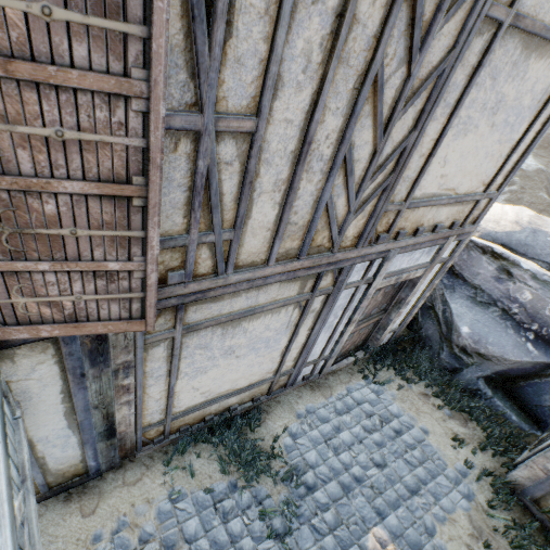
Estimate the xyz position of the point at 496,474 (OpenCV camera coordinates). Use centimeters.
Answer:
(366, 334, 591)

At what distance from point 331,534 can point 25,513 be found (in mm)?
3874

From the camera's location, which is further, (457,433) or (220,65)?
(457,433)

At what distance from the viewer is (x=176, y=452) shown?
476 centimetres

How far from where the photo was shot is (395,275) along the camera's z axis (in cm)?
537

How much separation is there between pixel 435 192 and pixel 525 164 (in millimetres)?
30153

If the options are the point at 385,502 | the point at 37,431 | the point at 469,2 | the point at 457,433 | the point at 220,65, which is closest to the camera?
the point at 220,65

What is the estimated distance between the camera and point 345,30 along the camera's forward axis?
7.81ft

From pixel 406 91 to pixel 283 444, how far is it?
15.8 feet

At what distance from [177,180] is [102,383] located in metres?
2.11

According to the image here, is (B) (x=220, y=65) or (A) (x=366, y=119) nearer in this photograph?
(B) (x=220, y=65)

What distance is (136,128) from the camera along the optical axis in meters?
1.64

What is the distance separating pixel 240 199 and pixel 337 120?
995mm

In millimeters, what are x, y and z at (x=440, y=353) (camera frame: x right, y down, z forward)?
(3420, 1639, 7418)

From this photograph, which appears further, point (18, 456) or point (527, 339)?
point (527, 339)

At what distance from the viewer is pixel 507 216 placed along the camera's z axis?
8241 millimetres

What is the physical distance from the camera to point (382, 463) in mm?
5504

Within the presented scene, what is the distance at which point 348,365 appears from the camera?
22.6ft

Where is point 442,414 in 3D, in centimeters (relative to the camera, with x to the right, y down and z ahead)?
(309, 262, 660)

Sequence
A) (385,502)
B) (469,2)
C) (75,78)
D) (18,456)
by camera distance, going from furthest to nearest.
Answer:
(385,502), (469,2), (18,456), (75,78)

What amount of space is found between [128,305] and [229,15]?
1.83 meters

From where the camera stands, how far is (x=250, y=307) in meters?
3.85

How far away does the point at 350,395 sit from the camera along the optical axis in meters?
6.39
